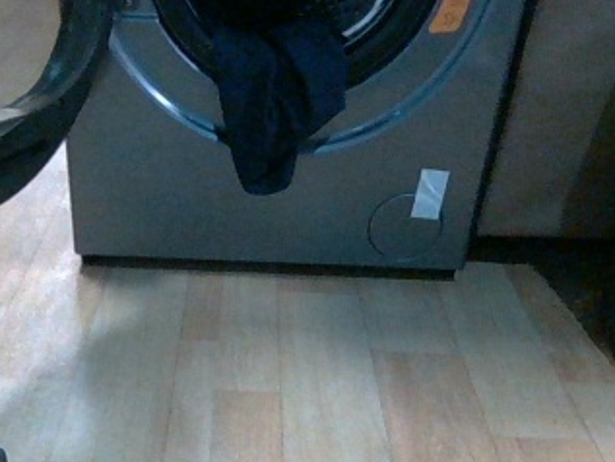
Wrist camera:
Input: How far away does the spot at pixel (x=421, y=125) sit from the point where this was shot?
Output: roughly 109.6 cm
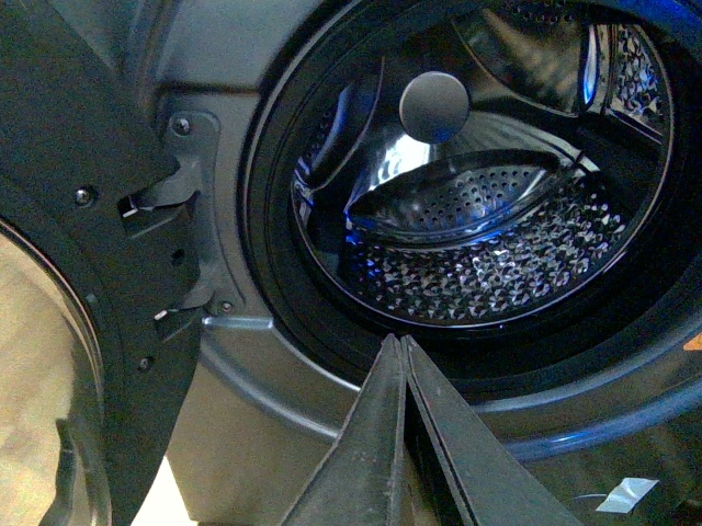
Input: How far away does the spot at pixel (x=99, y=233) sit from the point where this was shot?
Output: roughly 20.4 cm
